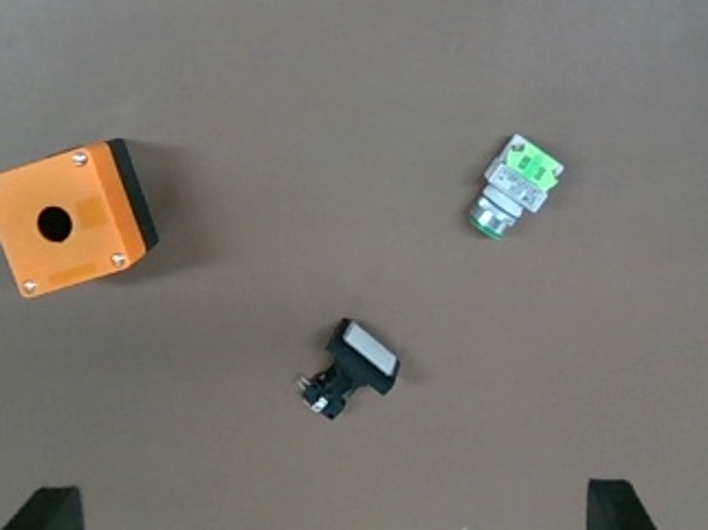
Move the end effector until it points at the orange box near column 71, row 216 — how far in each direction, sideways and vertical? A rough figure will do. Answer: 18 centimeters left, then 1 centimeter up
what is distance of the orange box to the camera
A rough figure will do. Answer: 50 centimeters
